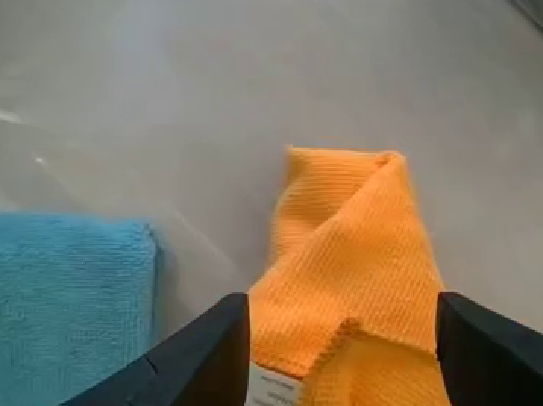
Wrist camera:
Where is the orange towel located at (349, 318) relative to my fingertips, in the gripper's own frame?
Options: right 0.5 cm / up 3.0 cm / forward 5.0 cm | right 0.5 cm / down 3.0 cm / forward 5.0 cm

right 0.5 cm / down 3.0 cm / forward 5.0 cm

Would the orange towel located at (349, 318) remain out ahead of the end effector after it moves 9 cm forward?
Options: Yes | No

No

